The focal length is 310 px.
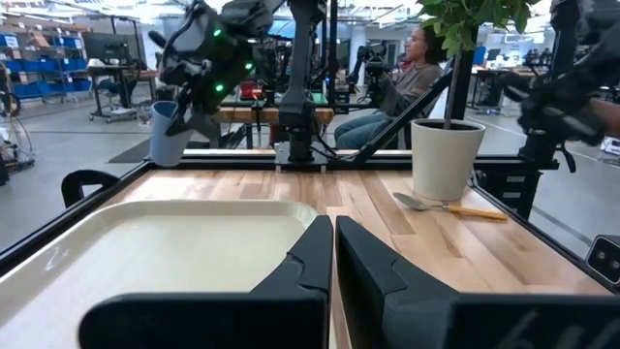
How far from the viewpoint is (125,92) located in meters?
5.005

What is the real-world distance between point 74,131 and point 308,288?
5542 mm

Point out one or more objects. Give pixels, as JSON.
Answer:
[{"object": "person", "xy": [418, 81]}]

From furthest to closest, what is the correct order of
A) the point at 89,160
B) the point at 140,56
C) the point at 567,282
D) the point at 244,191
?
the point at 140,56 > the point at 89,160 > the point at 244,191 > the point at 567,282

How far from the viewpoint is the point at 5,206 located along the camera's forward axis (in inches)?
92.63

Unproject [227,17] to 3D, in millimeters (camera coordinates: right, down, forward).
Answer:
(-127, -237, 465)

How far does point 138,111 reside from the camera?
5.045m

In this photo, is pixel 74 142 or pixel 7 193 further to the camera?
pixel 74 142

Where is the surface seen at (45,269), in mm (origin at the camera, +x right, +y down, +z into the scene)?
(-325, 112, 378)

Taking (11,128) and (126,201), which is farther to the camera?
(11,128)

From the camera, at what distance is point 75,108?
17.850 feet

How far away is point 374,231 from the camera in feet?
1.622

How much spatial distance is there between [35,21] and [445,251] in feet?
22.109

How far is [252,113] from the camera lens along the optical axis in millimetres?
1716

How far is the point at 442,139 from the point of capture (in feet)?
1.839

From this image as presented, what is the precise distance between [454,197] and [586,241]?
2.236 m

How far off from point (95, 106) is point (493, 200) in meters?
6.677

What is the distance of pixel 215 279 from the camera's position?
0.380m
